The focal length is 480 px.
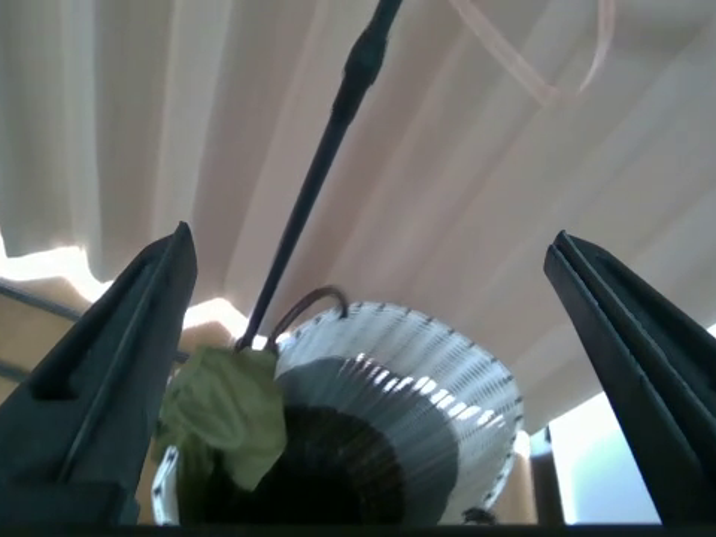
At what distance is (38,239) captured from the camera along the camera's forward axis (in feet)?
3.177

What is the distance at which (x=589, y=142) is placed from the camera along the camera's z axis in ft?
2.548

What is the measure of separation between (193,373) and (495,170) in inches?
23.36

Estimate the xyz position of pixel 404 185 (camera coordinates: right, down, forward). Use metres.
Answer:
(0.081, -0.145, 0.855)

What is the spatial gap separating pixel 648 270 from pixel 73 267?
1112 millimetres

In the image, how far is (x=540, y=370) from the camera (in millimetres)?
1070

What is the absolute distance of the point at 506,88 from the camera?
72.0 cm

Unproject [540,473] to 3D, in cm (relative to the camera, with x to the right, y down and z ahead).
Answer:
(43.0, 48.6, 115.4)

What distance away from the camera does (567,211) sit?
84.4 cm

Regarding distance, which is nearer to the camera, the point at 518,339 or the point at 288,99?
the point at 288,99

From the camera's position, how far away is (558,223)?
2.792ft

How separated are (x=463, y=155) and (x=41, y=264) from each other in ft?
2.872

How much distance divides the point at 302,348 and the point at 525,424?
735 millimetres

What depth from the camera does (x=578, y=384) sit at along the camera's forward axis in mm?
1061

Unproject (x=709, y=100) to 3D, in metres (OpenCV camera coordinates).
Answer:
(0.490, -0.235, 0.690)

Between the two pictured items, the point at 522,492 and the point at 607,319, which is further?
the point at 522,492

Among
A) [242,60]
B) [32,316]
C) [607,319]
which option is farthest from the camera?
[32,316]

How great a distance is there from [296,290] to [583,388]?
663 millimetres

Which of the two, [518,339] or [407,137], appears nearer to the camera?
[407,137]

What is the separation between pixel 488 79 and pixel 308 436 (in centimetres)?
67.2

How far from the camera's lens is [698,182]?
28.83 inches

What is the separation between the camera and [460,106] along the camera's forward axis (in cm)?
74.2

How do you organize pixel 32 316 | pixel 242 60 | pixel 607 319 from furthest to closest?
pixel 32 316 > pixel 242 60 > pixel 607 319
